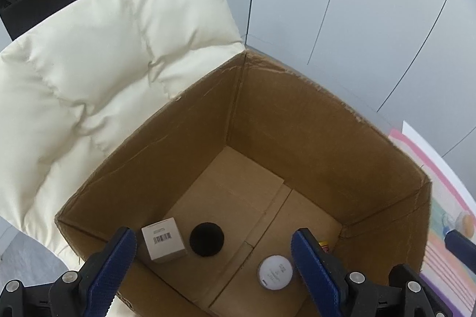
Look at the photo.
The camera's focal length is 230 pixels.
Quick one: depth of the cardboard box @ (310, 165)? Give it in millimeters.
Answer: 322 mm
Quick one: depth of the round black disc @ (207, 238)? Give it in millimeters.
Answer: 341 mm
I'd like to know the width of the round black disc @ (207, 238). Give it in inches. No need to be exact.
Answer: 2 in
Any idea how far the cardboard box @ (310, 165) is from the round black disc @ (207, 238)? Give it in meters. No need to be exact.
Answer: 0.20 m
